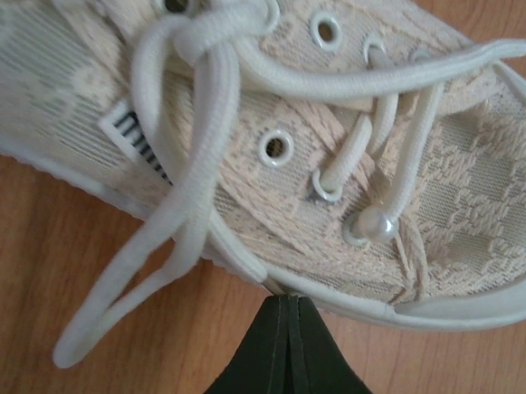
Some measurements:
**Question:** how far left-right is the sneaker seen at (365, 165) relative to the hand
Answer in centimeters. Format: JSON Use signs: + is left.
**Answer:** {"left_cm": -1.8}

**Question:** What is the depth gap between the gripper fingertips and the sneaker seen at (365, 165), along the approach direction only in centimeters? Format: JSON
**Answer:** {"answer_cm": 0.7}

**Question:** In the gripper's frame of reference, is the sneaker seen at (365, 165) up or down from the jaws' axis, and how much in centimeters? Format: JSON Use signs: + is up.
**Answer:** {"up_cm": 4.1}

